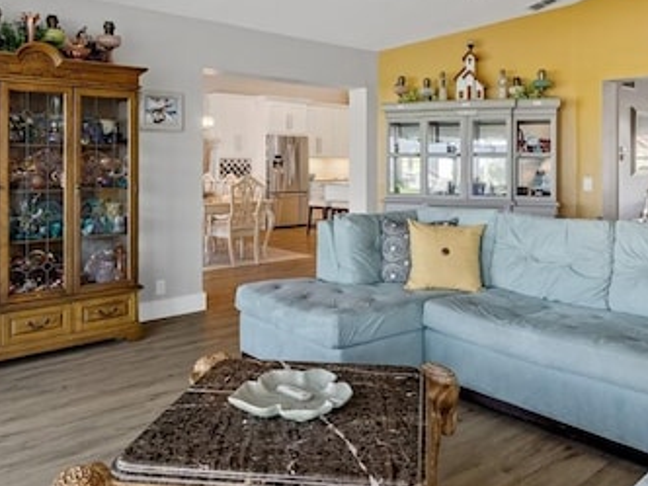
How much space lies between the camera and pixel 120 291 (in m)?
4.45

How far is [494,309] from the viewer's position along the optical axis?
3.25m

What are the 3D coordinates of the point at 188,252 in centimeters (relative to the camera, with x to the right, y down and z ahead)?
(-118, 7, 525)

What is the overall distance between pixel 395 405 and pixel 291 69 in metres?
4.49

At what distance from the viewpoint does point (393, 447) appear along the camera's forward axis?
70.1 inches

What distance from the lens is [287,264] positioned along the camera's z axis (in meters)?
7.76

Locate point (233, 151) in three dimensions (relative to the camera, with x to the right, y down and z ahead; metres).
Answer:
(-1.69, -1.76, 11.01)

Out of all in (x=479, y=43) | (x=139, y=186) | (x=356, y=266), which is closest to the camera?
(x=356, y=266)

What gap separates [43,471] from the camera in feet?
8.93

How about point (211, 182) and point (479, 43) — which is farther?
point (211, 182)

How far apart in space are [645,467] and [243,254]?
6.38 meters

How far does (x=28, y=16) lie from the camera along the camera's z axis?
12.8 feet

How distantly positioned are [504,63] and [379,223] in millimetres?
2934

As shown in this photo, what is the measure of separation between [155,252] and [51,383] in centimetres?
154

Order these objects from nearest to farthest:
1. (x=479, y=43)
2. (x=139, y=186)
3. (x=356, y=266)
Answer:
1. (x=356, y=266)
2. (x=139, y=186)
3. (x=479, y=43)

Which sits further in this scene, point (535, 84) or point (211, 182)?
point (211, 182)

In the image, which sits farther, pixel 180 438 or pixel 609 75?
pixel 609 75

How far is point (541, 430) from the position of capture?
2974 mm

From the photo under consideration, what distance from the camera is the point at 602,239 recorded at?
3.36 m

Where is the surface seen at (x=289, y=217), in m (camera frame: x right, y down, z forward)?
(-0.67, -0.55, 11.96)

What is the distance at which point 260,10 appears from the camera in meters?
5.01

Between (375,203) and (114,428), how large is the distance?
4.40 m

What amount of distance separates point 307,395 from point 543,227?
2214 mm
